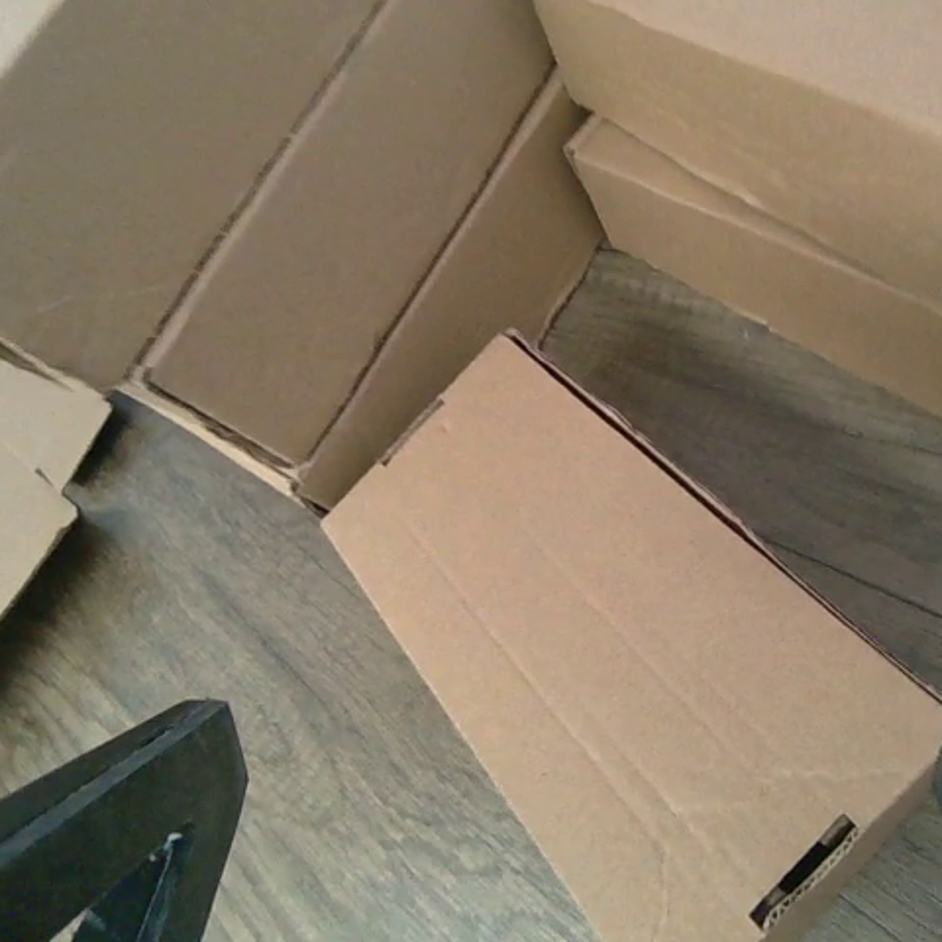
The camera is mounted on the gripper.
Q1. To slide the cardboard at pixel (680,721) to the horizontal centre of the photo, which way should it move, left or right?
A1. left

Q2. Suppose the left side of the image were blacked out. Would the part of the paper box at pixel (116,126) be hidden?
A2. yes

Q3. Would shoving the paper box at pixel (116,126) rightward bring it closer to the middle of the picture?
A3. yes

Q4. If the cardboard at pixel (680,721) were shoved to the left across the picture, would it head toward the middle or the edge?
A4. the middle

